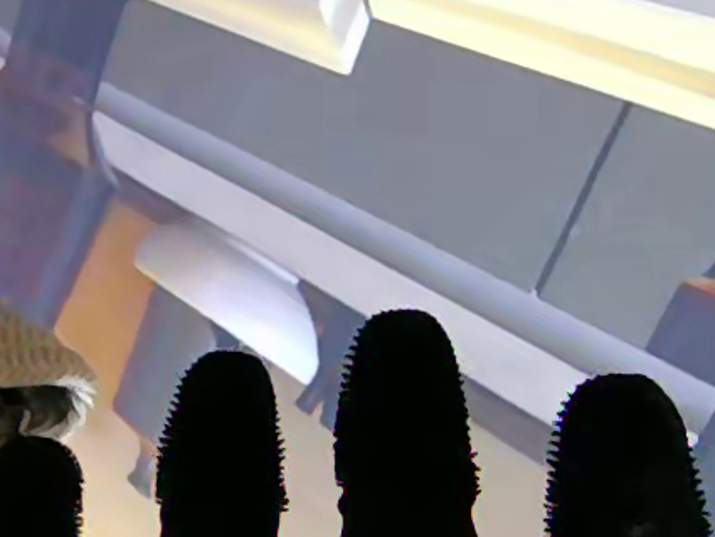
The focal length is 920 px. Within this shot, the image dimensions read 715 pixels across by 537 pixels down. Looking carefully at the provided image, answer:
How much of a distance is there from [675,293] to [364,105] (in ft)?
0.55

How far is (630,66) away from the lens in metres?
0.40

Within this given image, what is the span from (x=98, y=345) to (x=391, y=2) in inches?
10.57

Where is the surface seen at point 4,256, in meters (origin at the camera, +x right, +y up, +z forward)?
(-0.248, 0.008, 0.615)

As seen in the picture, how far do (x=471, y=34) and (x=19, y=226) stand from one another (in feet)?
1.11

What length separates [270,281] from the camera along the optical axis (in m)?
0.49

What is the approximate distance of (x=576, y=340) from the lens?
0.40 m

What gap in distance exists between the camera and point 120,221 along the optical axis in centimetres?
55.3

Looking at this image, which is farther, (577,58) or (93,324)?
(93,324)

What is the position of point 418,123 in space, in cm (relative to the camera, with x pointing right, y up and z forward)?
(2.6, 6.8, 44.6)

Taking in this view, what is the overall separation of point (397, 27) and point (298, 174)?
0.284 ft

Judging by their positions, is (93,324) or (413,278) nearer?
(413,278)

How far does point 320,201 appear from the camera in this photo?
1.552ft

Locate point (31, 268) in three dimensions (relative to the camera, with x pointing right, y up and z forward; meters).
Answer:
(-0.222, 0.000, 0.598)

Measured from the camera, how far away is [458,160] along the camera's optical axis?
0.43 meters

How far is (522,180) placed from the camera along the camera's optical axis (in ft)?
1.36

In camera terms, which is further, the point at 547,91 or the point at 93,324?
the point at 93,324

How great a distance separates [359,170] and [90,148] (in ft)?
0.67

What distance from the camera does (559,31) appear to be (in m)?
0.41

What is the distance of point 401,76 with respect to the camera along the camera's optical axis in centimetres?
45.2

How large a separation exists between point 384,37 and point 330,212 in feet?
0.29
